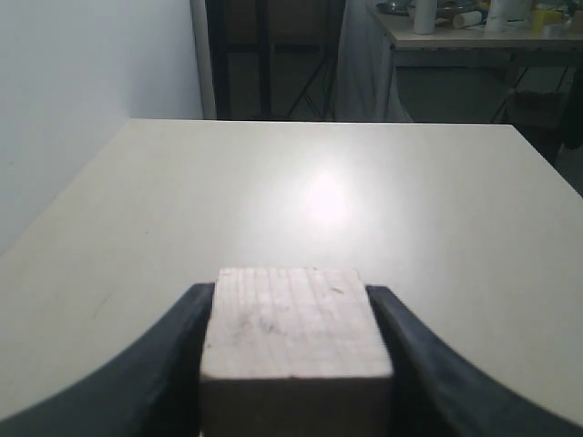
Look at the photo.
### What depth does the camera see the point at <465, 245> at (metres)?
It's about 0.508 m away.

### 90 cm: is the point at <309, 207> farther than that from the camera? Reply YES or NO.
NO

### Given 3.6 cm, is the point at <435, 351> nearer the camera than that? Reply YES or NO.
NO

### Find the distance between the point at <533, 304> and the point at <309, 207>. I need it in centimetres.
Roughly 26.7 cm in a straight line.

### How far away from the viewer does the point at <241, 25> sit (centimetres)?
I'd estimate 326.1 cm.

